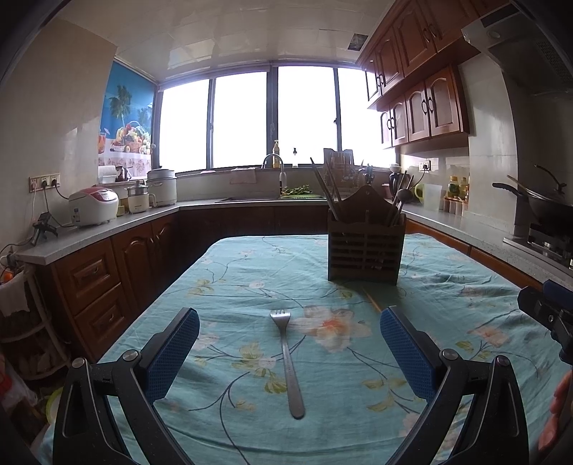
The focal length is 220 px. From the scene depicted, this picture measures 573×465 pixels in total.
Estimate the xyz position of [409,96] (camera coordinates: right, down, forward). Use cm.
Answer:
(83.8, -105.6, 116.9)

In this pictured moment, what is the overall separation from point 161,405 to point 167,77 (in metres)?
2.588

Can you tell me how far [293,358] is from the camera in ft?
0.792

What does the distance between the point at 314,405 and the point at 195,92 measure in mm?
2477

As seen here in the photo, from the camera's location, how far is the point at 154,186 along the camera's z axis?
54.61 inches

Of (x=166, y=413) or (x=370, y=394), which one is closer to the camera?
(x=166, y=413)

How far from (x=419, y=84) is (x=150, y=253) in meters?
1.943

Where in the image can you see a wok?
(548, 206)

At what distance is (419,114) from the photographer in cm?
113.5

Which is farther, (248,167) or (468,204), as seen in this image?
(248,167)

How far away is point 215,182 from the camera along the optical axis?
1.895 metres

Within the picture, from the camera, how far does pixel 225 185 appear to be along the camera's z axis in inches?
74.90

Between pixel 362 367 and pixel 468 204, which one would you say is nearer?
pixel 362 367

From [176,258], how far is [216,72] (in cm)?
180.3

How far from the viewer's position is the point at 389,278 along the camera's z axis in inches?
17.05

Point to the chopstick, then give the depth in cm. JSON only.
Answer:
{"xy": [372, 302], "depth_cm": 35.6}

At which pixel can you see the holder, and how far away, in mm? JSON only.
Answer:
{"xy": [365, 250], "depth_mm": 430}

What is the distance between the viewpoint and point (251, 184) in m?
1.900

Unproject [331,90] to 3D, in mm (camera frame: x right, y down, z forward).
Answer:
(399, -1513, 1797)

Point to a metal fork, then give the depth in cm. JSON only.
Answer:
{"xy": [288, 354], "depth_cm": 24.9}

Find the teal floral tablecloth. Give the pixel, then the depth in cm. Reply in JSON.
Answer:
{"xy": [250, 272], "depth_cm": 49.1}

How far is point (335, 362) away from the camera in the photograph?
0.230m
